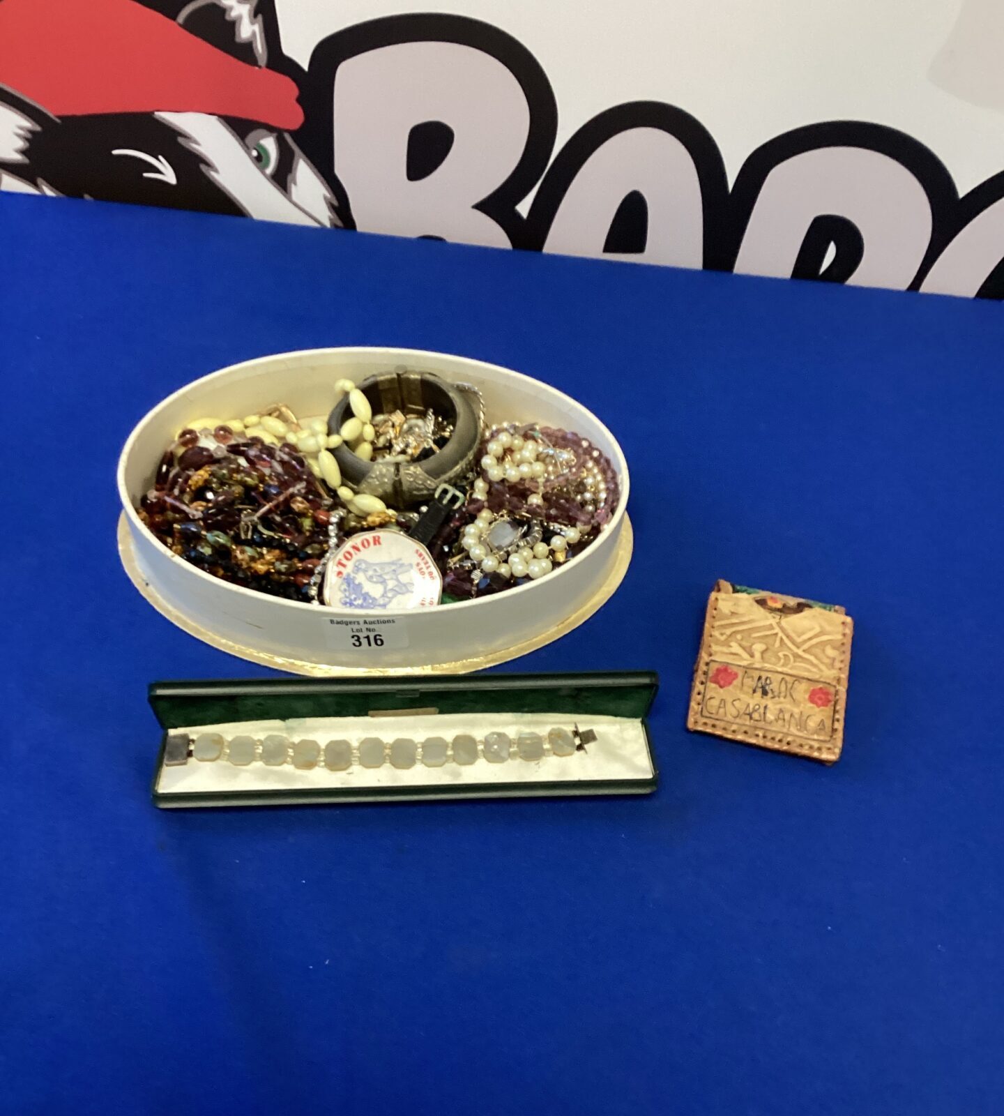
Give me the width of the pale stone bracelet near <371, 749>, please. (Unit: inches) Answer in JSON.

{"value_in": 0.5}

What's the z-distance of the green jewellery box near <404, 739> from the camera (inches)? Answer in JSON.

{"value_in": 23.0}

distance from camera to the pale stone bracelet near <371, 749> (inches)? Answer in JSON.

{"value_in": 22.8}

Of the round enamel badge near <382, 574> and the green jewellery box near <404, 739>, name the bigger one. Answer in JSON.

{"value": "green jewellery box"}

